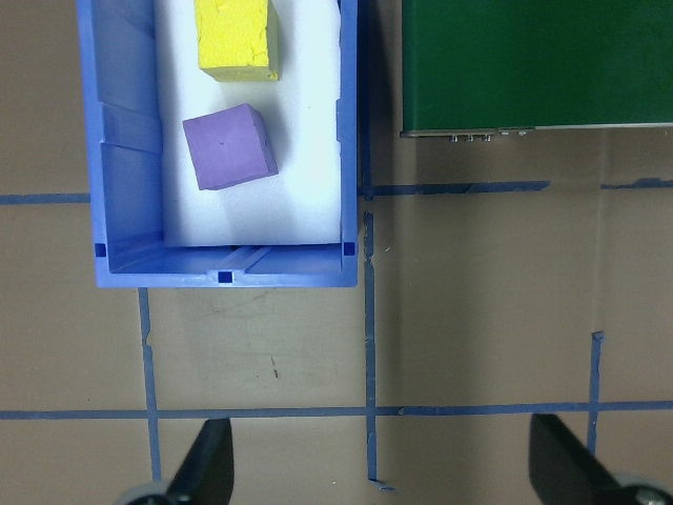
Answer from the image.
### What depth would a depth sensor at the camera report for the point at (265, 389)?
It's about 20.9 in away.

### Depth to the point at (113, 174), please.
Looks like 14.9 in.

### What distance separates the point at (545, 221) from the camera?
Depth: 19.5 in.

